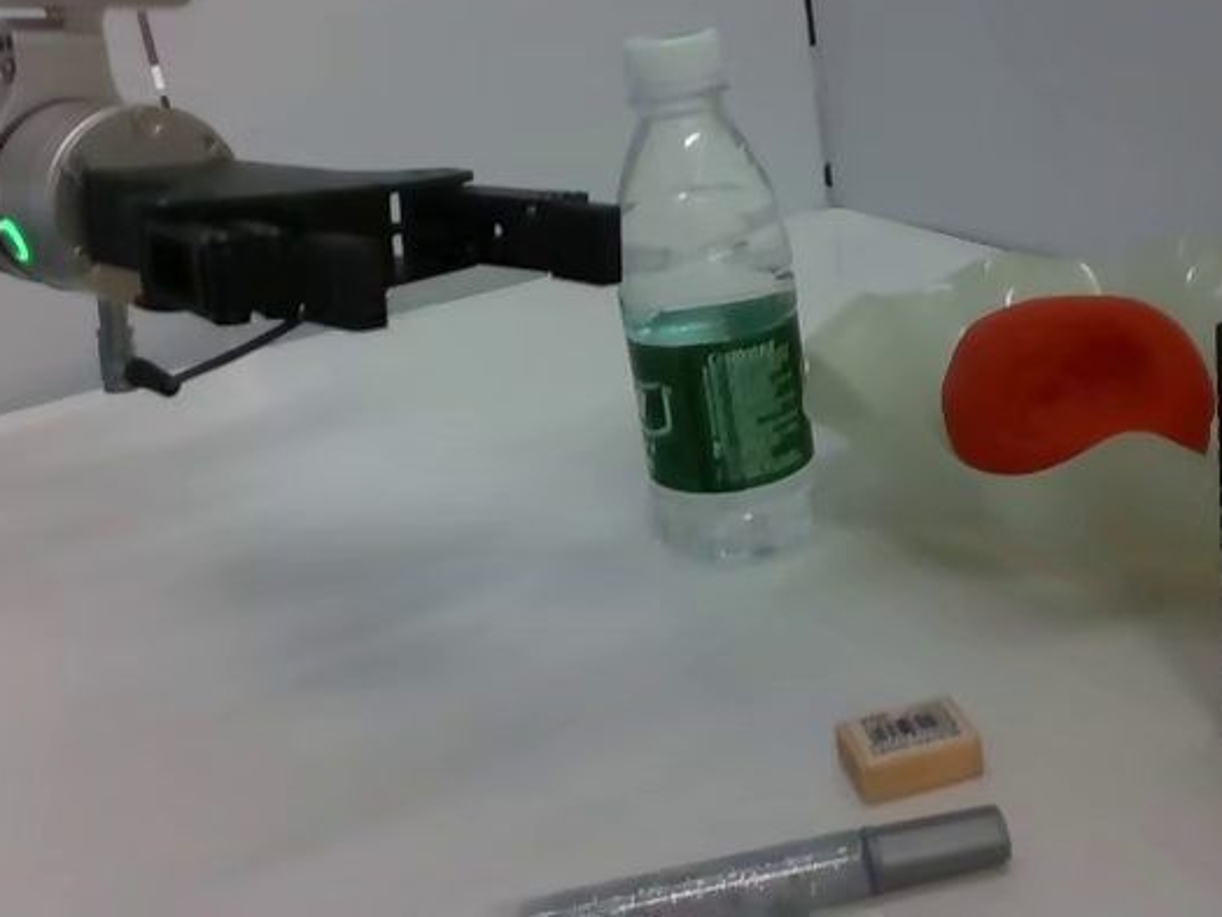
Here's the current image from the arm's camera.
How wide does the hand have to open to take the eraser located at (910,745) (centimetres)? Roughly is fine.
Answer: Close to 2 centimetres.
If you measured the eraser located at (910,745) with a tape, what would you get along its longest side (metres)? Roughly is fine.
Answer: Roughly 0.03 metres at its longest.
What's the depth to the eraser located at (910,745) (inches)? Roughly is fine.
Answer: Around 14 inches.
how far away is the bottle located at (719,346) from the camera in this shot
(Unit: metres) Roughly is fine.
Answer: That's 0.46 metres.
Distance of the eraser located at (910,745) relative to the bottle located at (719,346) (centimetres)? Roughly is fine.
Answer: approx 15 centimetres
